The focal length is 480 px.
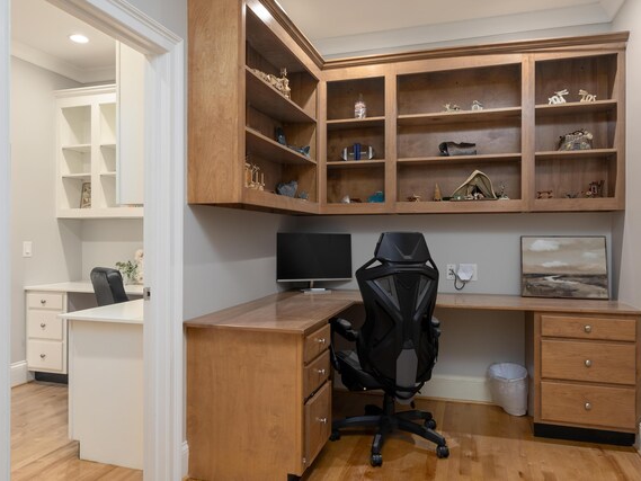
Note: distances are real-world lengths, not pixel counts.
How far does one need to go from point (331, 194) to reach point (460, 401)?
188cm

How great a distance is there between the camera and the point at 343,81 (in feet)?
12.0

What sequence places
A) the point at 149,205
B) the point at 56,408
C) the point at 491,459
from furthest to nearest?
1. the point at 56,408
2. the point at 491,459
3. the point at 149,205

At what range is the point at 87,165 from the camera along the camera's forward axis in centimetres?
436

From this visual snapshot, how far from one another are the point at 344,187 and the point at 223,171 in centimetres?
176

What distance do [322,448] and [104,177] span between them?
2886 mm

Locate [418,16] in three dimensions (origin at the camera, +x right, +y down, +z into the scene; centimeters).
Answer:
(70, -159, 342)

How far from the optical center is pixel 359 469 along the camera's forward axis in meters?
2.52

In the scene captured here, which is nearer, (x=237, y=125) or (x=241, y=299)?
(x=237, y=125)

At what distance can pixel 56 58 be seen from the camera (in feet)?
13.4

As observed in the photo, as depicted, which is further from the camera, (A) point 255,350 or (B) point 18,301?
(B) point 18,301

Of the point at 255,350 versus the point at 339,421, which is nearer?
the point at 255,350

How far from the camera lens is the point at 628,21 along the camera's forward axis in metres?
3.00

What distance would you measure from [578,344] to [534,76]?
69.1 inches

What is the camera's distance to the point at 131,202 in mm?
2455

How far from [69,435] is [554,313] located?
114 inches

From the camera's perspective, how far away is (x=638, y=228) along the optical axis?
2836mm

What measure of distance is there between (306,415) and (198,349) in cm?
61

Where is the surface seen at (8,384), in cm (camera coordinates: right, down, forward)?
(-95, 44, 143)

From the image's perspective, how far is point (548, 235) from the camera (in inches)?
137

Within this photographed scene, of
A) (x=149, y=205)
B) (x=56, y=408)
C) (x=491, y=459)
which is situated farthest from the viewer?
(x=56, y=408)

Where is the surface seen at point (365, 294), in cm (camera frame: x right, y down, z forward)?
(24, 29, 255)

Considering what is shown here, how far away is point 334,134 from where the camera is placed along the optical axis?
3919mm
